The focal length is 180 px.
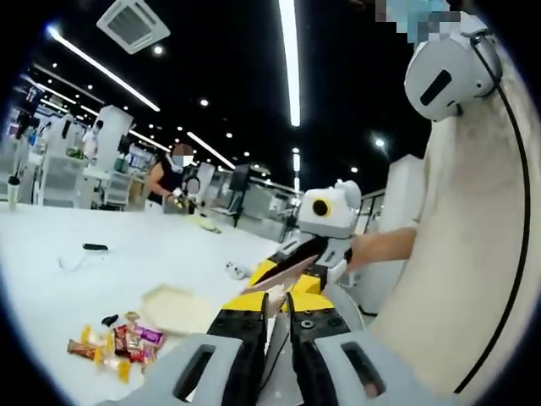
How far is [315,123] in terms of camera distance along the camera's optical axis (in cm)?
310.6

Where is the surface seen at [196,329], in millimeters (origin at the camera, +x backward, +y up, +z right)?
(-336, -299, -190)

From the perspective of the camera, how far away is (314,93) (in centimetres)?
231.7

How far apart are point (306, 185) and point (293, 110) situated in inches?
134.19

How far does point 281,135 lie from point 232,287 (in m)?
3.888

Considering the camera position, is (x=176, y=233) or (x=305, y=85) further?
(x=305, y=85)

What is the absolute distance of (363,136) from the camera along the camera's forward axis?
2.936 m

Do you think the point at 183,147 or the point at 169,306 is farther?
the point at 183,147

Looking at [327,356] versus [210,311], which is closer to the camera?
[327,356]

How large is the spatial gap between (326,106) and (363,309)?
325.2 cm

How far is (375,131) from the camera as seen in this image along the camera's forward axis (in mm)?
2653

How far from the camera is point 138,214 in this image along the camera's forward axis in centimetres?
107.9

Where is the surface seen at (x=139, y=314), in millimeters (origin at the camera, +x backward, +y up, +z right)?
(-289, -262, -329)

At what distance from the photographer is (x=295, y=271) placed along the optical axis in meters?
0.219

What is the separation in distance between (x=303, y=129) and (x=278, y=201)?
260.9cm

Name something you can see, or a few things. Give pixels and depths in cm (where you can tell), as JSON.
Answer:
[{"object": "white desk", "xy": [51, 271]}, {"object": "shallow cream container", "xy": [177, 306], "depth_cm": 39.4}, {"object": "wrapped snacks", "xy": [114, 342]}]

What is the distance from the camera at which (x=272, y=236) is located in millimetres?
5419

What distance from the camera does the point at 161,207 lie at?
1.469 metres
